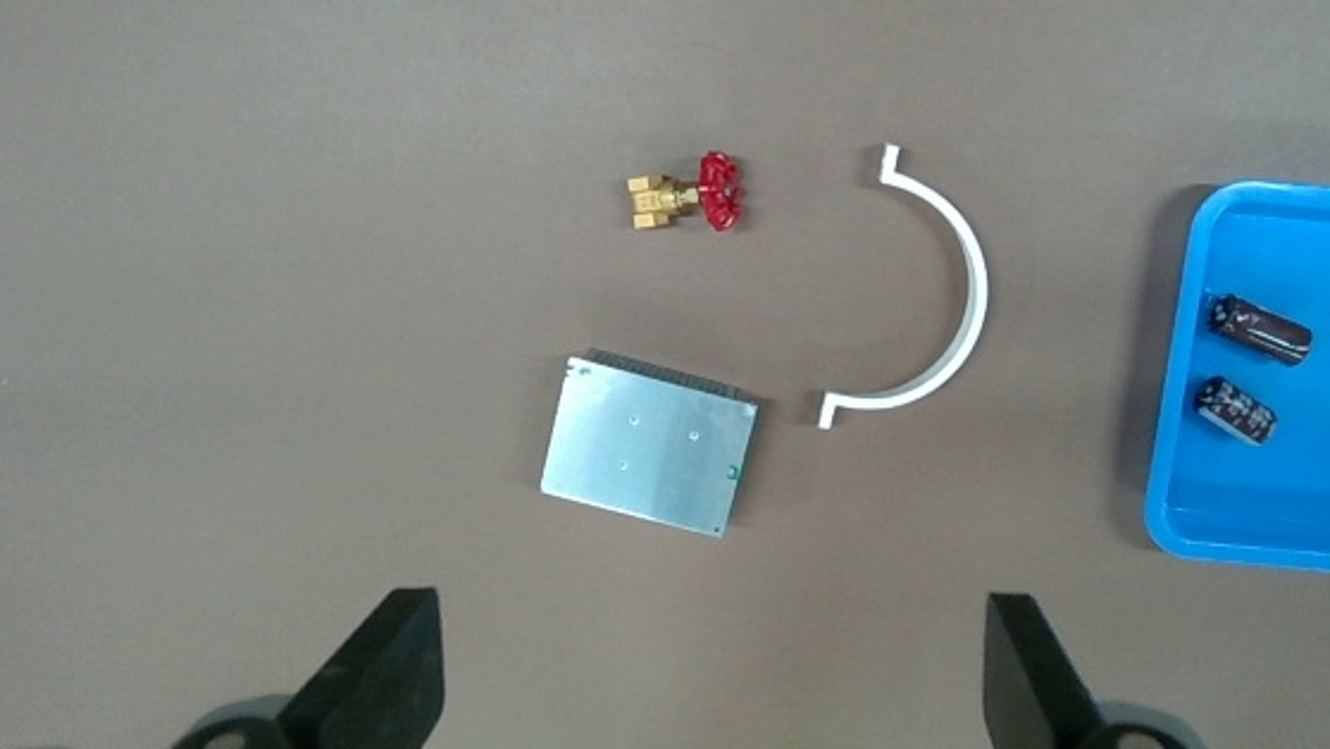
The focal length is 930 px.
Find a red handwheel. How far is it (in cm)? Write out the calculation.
Position in the image: (718, 170)
Edges: (721, 153), (721, 230)
Size in the image = 230 - 153 = 77 px
Physical size ≈ 4.9 cm
Distance from the camera = focal length × physical size / size in the image = 930 × 4.9 / 77 = 59.2 cm
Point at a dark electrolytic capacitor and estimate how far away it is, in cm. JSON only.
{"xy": [1235, 318], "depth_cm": 61.5}
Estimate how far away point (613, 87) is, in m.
0.626
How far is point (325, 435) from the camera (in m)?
0.666
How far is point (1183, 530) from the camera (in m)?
0.645
